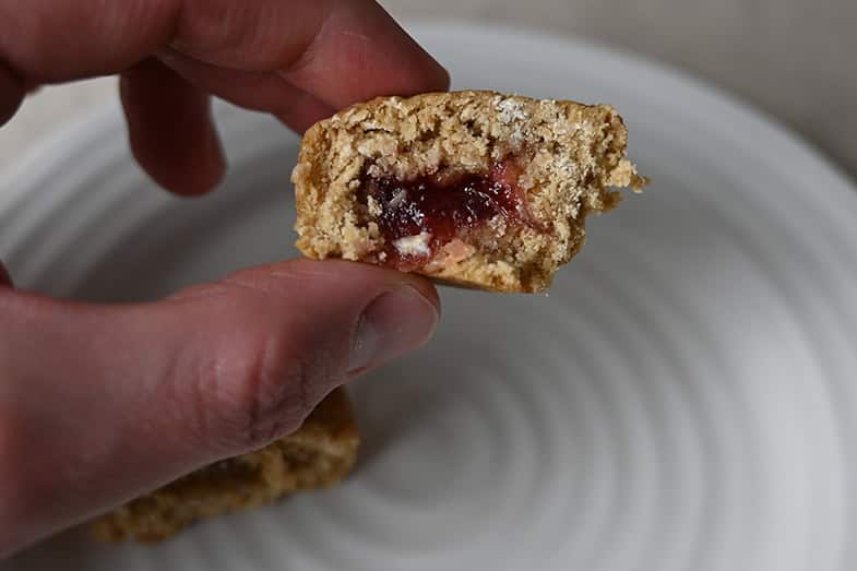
Q: Can you tell how far the baked oat snack located at (461, 186) is from the camera (centimetres)? A rough figure will do.
A: 20 cm.
Q: In the real world, how long is the baked oat snack located at (461, 186) (centimetres)? A rough figure will do.
A: 4 cm.
